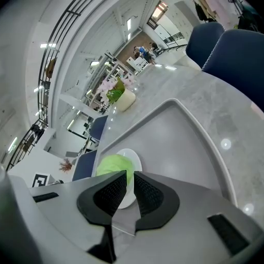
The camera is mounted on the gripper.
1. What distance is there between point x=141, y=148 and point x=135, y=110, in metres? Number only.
0.216
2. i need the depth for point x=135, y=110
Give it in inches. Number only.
14.1
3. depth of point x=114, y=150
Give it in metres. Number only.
0.302
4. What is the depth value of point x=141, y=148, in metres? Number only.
0.198
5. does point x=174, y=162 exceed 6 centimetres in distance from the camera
Yes.
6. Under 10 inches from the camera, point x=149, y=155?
Yes.
